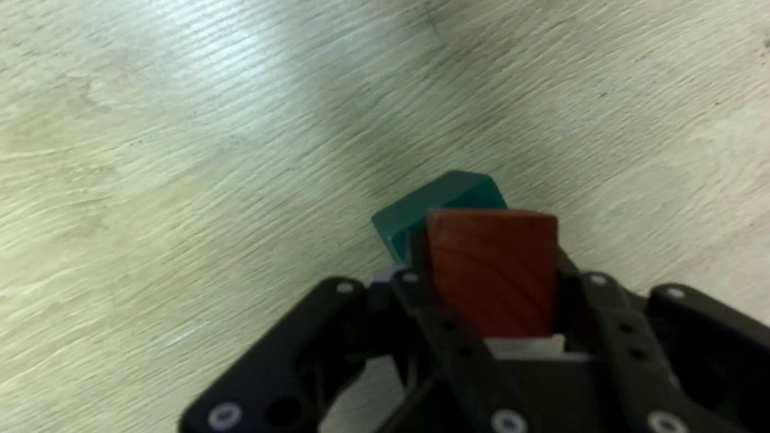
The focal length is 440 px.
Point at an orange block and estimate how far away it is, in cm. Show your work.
Pixel: (495, 274)
Opposite edges: (492, 210), (492, 337)
Size in the image = 337 - 210 = 127 px
Real size ≈ 4.0 cm
Distance = focal length * real size / size in the image = 440 * 4.0 / 127 = 13.9 cm
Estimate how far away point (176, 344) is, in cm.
21.2
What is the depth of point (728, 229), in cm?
26.8
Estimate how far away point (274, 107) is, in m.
0.205
